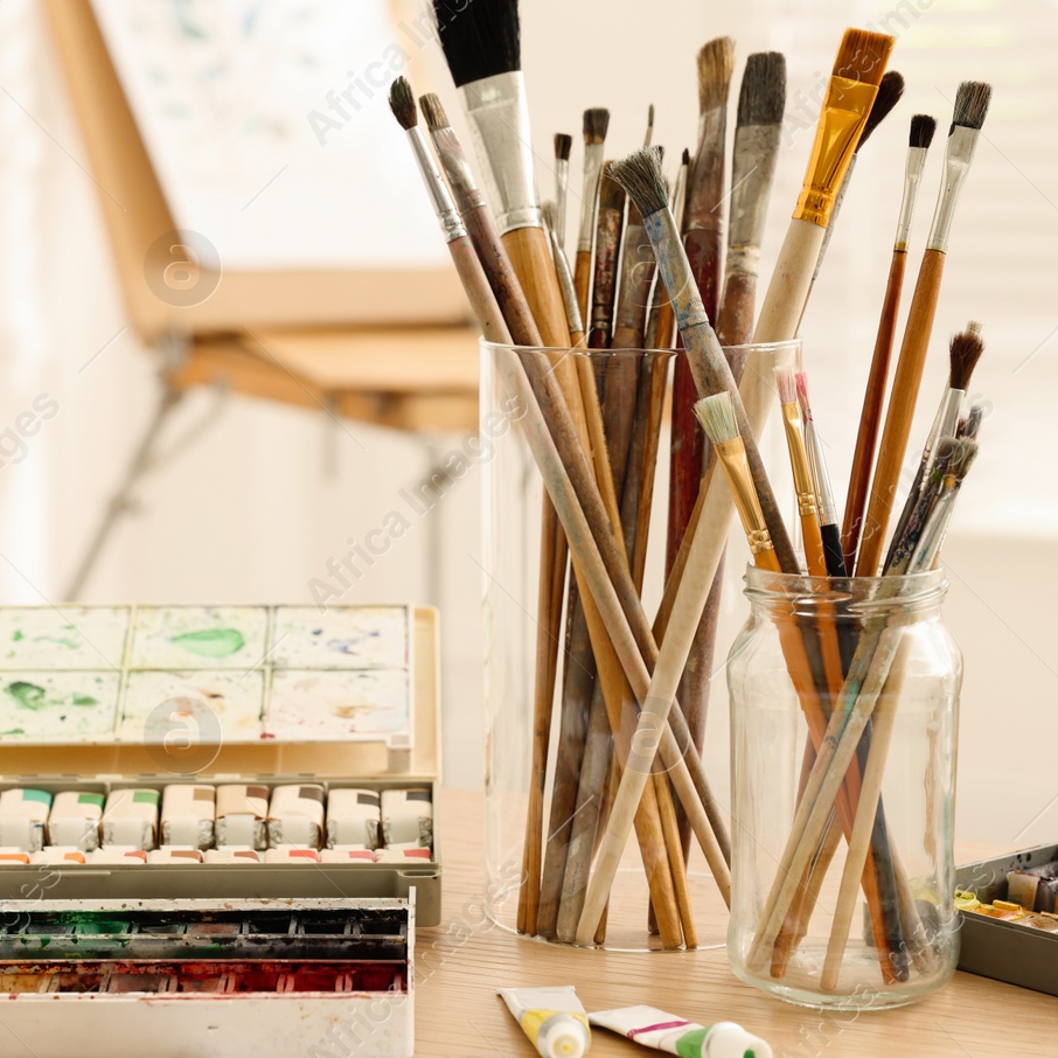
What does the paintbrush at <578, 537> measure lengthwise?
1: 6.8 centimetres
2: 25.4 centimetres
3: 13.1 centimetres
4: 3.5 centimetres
2
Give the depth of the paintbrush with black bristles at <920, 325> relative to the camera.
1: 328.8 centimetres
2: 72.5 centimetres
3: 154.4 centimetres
2
